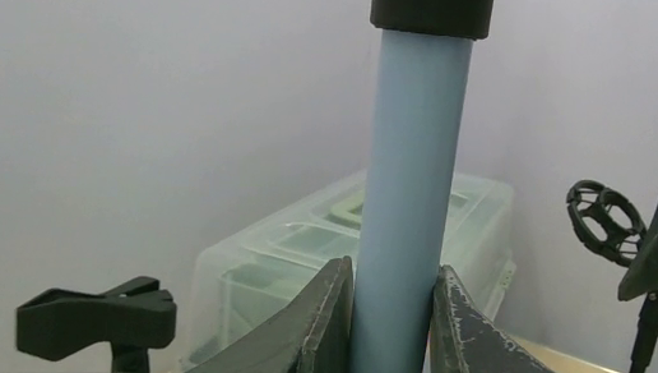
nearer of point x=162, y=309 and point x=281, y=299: point x=162, y=309
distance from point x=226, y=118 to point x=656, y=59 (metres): 0.521
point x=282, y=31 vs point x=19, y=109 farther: point x=282, y=31
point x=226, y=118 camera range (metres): 0.638
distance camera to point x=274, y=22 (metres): 0.668
